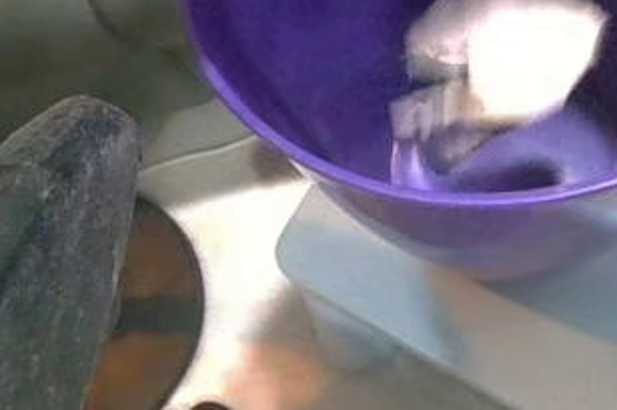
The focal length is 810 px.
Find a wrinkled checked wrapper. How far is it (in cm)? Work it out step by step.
Position in the image: (503, 47)
Edges: (408, 37), (575, 85)
Span in pixels = sqrt((575 - 408)**2 + (85 - 37)**2) = 174 px
Physical span ~ 11.6 cm
Distance from the camera = focal length * physical span / span in pixels = 810 * 11.6 / 174 = 54.0 cm
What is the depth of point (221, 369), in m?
0.817
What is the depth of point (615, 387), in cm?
51.7
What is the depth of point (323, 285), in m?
0.596
